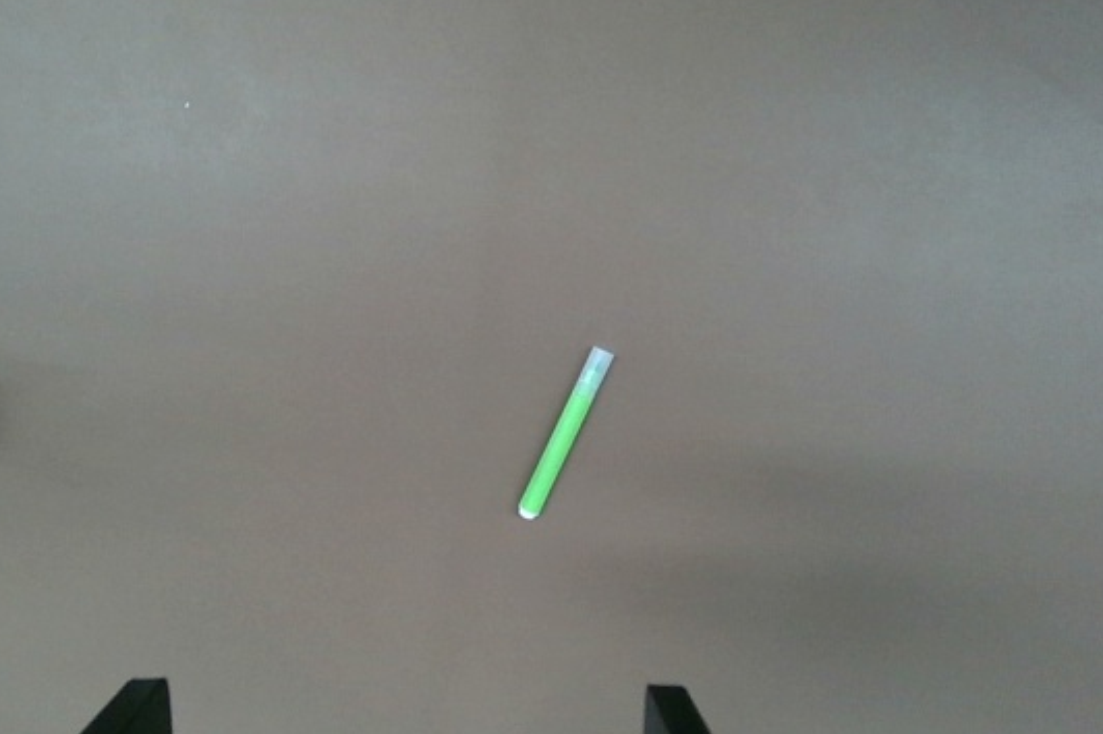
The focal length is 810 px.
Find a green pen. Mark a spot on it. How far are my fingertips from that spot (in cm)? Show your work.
Where the fingertips would meet: at (416, 701), depth ~ 16.4 cm
Green pen: at (600, 359), depth ~ 55.8 cm
Forward = object depth - fingertip depth = 55.8 - 16.4 = 39.4 cm
Right of the fingertips ~ 10.1 cm
Down from the fingertips ~ -9.4 cm
Total distance = sqrt(forward**2 + right**2 + down**2) = sqrt(39.4**2 + 10.1**2 + (-9.4)**2) = 41.7 cm
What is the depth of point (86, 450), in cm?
59.9
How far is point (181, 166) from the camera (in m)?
0.55
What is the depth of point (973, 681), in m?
0.59
